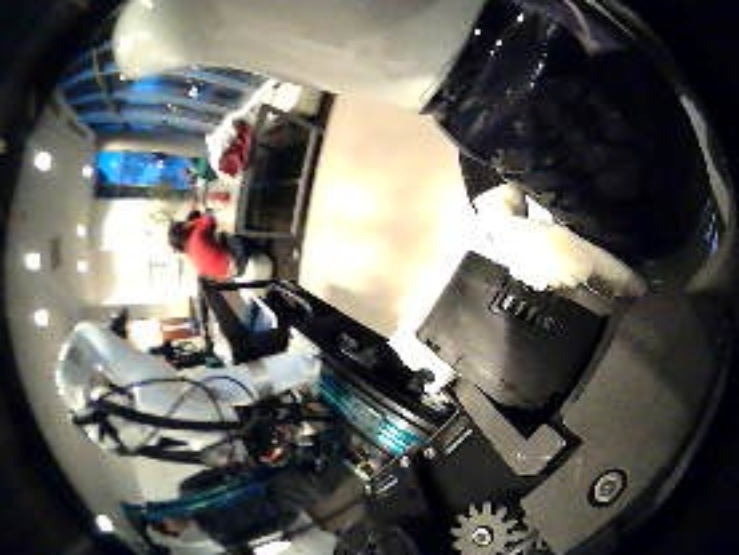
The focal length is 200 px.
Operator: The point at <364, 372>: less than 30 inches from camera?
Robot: Yes
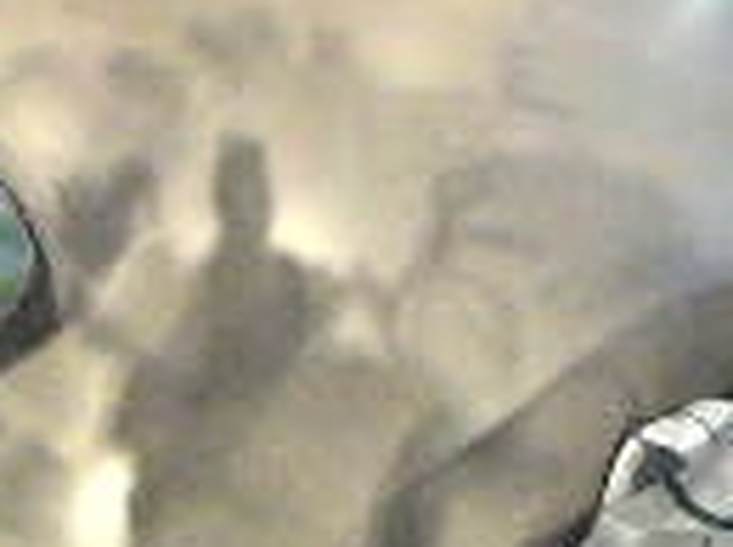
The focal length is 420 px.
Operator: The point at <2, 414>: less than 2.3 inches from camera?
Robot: No
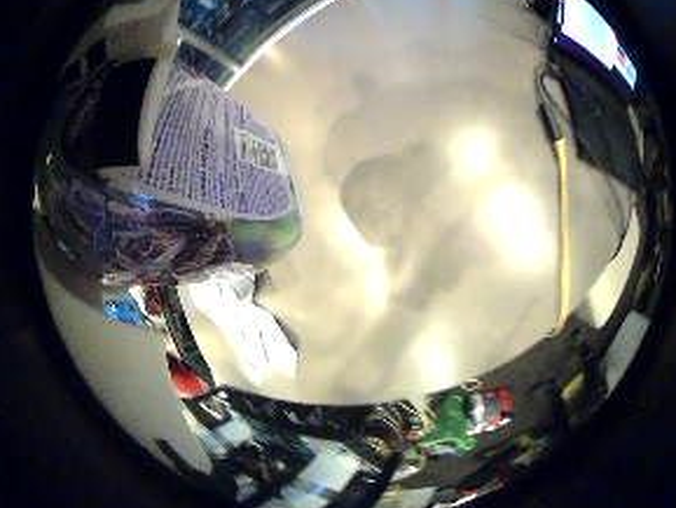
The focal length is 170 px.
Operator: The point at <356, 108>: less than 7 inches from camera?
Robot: No
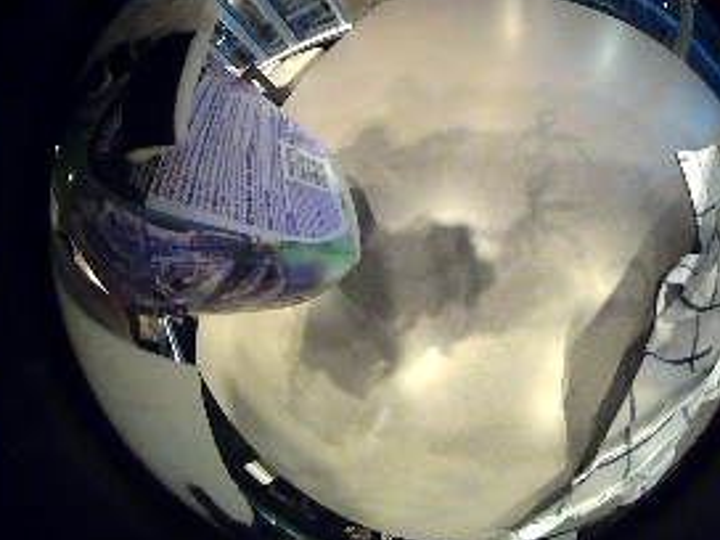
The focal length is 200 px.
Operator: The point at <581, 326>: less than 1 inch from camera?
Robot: No
